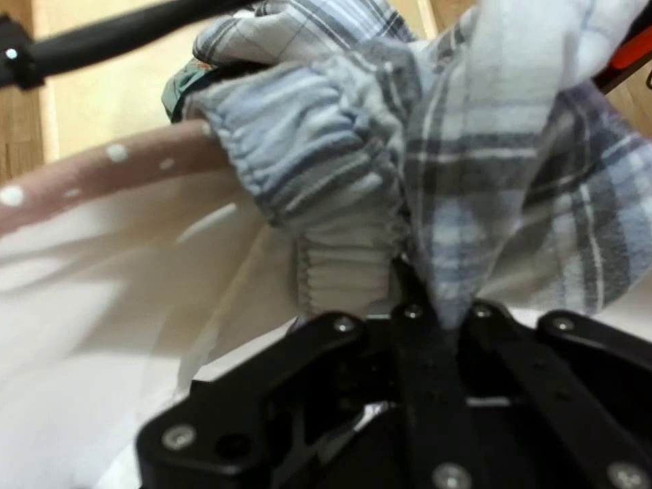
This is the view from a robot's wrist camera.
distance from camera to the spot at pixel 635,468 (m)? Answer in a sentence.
Seen from the camera, the spot at pixel 635,468 lies at a depth of 0.070 metres.

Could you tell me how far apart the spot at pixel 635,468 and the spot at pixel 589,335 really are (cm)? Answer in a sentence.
The 3D distance between the spot at pixel 635,468 and the spot at pixel 589,335 comes to 5.1 centimetres.

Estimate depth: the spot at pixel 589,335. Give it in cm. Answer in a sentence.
The estimated depth of the spot at pixel 589,335 from the camera is 11.6 centimetres.

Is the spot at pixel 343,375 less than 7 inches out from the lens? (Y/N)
Y

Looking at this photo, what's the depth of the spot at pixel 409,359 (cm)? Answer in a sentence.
The spot at pixel 409,359 lies at roughly 10.0 centimetres from the camera.

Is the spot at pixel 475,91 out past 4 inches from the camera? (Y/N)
Y

